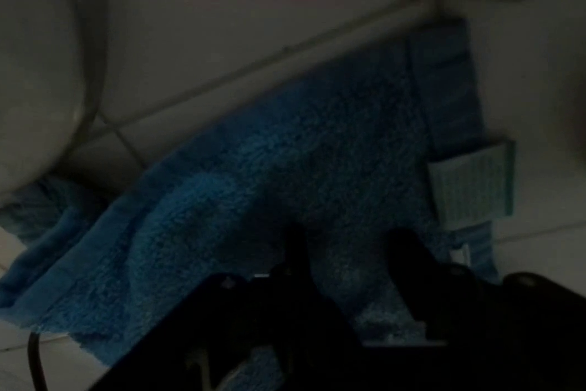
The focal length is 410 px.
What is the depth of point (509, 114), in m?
0.131
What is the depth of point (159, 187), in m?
0.143
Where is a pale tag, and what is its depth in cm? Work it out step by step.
Position in the image: (472, 186)
Edge pixels: (434, 199), (513, 177)
Size in pixels = √((513 - 434)² + (199 - 177)²) = 82 px
Physical size ≈ 2.7 cm
Distance = focal length · physical size / size in pixels = 410 · 2.7 / 82 = 13.5 cm
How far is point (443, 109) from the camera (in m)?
0.127
